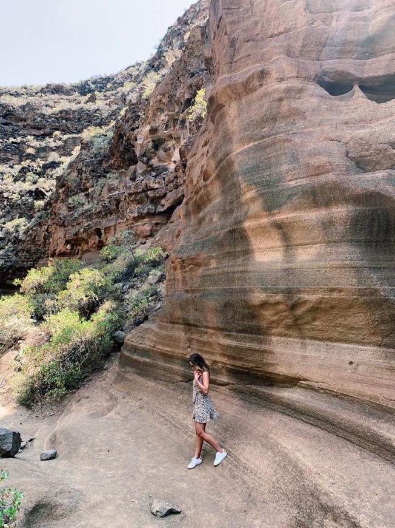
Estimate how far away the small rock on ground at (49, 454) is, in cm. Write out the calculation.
Edge pixels: (39, 456), (57, 453)
True size ≈ 30.8 cm
Size in the image = sqrt((57 - 39)^2 + (456 - 453)^2) = 18 px
Focal length ≈ 320 px
Distance = focal length * true size / size in the image = 320 * 30.8 / 18 = 547.6 cm
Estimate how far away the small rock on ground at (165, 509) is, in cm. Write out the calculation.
Edge pixels: (152, 501), (180, 513)
True size ≈ 33.2 cm
Size in the image = sqrt((180 - 152)^2 + (513 - 501)^2) = 30 px
Distance = focal length * true size / size in the image = 320 * 33.2 / 30 = 354.1 cm
